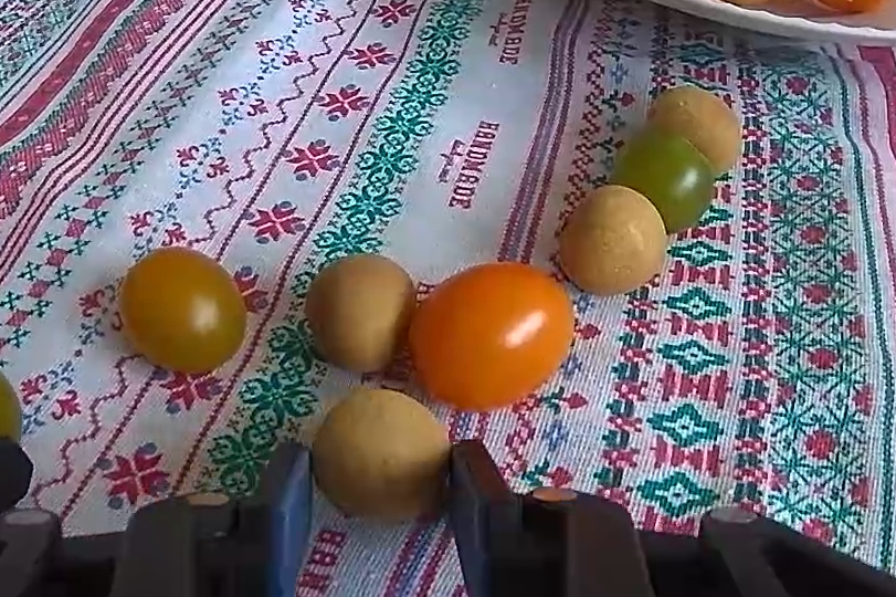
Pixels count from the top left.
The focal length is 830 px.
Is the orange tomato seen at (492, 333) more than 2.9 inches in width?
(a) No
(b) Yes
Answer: a
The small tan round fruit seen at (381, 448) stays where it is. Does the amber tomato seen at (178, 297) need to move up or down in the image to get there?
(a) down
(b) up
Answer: a
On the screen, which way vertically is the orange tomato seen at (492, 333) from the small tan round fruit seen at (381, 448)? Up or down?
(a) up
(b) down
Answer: a
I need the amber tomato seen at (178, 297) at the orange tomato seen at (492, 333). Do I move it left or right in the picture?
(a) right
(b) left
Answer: a
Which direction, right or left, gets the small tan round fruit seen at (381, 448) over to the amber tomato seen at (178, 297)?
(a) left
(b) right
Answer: a
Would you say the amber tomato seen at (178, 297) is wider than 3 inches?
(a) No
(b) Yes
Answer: a
